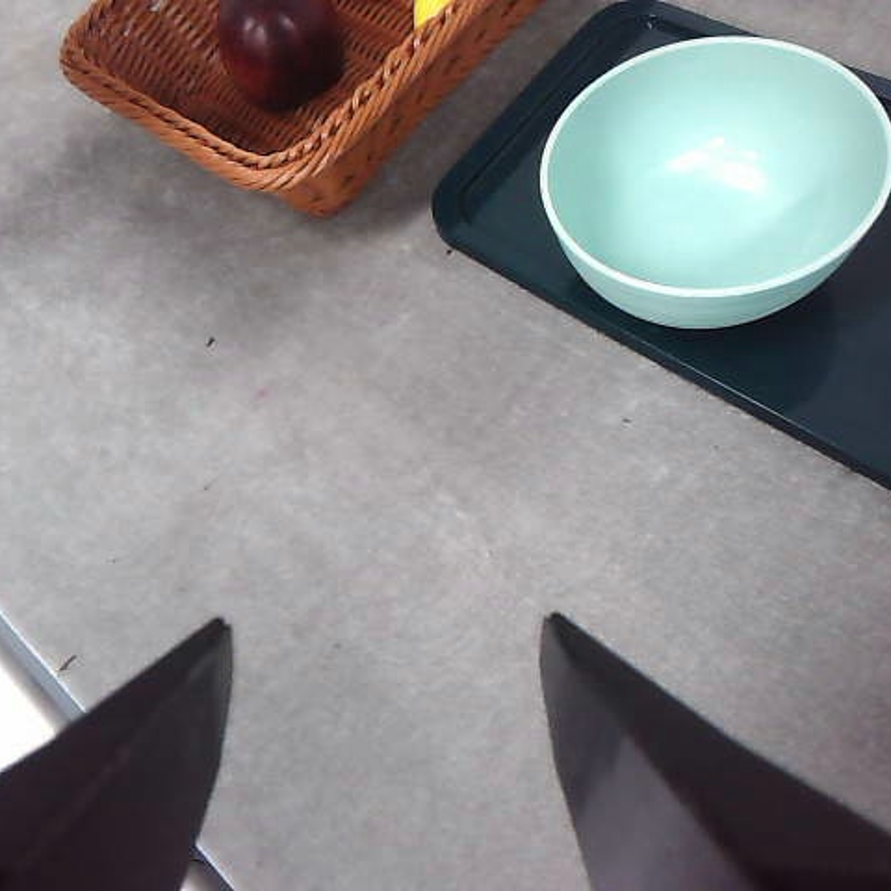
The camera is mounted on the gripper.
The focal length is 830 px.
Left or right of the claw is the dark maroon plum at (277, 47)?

Looks like left.

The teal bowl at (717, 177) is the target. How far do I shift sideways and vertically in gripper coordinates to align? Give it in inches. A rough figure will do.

Go 6in right and 2in up.

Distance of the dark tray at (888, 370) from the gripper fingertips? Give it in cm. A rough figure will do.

27cm.

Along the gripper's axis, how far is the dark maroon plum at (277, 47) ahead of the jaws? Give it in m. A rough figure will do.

I'd say 0.34m.

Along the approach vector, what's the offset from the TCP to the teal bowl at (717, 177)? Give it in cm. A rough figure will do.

The teal bowl at (717, 177) is 27cm ahead.

